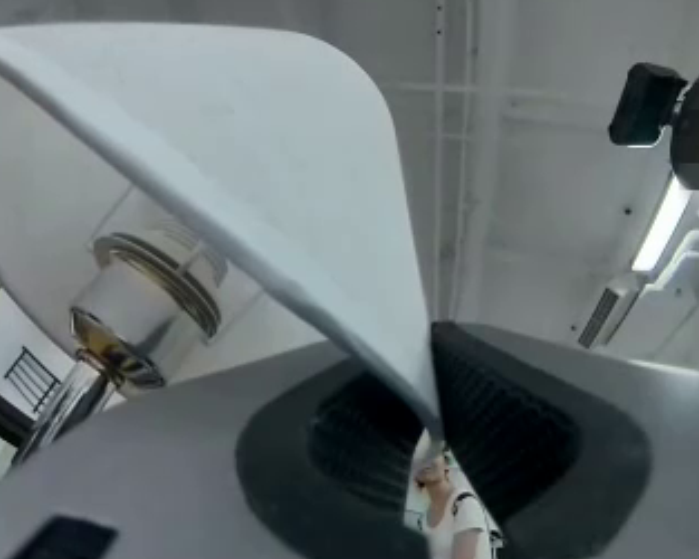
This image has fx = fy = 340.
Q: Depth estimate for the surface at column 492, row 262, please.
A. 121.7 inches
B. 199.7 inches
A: A. 121.7 inches
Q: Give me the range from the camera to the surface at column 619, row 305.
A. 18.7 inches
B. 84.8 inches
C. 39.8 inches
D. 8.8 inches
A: B. 84.8 inches
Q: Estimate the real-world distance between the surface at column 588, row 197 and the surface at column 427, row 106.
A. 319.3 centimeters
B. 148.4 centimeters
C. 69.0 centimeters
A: B. 148.4 centimeters
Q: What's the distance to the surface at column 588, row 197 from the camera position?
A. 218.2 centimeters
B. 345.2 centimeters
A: A. 218.2 centimeters
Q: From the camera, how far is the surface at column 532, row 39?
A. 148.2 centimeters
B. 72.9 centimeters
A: A. 148.2 centimeters
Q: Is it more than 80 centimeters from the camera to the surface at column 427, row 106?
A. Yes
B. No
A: A. Yes
